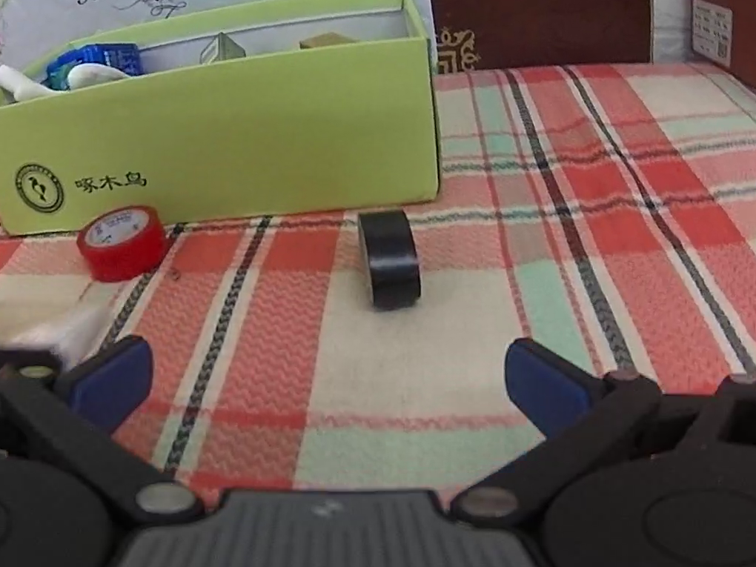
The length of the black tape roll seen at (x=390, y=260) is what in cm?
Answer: Approx. 4.0cm.
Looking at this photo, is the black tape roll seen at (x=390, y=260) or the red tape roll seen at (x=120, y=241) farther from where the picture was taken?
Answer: The red tape roll.
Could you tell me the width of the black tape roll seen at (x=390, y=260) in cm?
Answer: Approx. 2.0cm.
